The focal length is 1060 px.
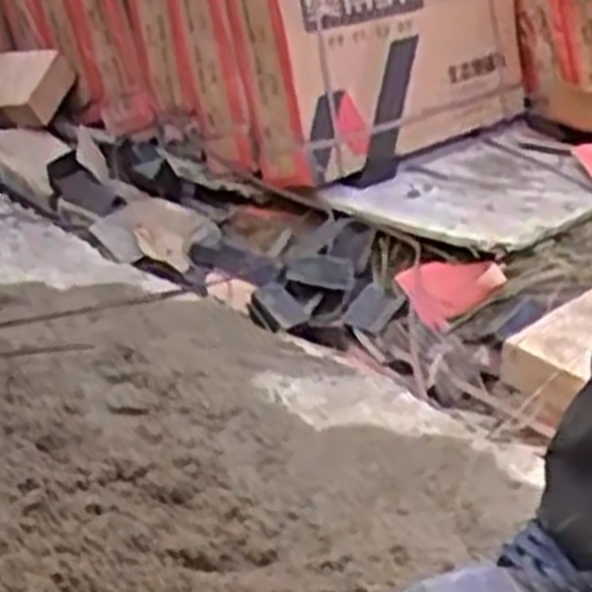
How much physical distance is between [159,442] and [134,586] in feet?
0.890

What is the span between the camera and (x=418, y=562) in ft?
3.053

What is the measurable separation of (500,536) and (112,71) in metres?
1.018

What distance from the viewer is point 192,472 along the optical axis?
0.995 meters

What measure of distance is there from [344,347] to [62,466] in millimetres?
515

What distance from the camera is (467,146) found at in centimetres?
180.2

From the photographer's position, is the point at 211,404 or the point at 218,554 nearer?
the point at 218,554

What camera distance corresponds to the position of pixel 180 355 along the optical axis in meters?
1.162

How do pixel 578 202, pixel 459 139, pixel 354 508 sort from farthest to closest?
pixel 459 139
pixel 578 202
pixel 354 508

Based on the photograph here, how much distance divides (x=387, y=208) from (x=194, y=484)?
2.194 feet

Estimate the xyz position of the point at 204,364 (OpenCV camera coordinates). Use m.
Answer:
(-0.099, 0.074, 1.152)

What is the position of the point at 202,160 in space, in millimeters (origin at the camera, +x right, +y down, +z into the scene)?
(-141, -199, 1603)

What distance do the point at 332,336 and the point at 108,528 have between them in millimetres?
591

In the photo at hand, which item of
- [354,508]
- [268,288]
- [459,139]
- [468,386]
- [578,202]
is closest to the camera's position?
[354,508]

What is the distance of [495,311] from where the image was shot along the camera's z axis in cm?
139.0

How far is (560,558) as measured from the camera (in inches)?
31.55

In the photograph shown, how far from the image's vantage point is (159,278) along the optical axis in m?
1.358

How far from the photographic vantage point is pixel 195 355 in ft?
3.829

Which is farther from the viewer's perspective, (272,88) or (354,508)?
(272,88)

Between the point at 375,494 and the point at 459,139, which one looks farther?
the point at 459,139

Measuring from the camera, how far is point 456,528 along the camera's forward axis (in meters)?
0.970

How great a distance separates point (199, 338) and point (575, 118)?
90.8 centimetres

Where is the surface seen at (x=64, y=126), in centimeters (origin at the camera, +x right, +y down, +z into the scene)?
(-36.7, -26.8, 169.6)
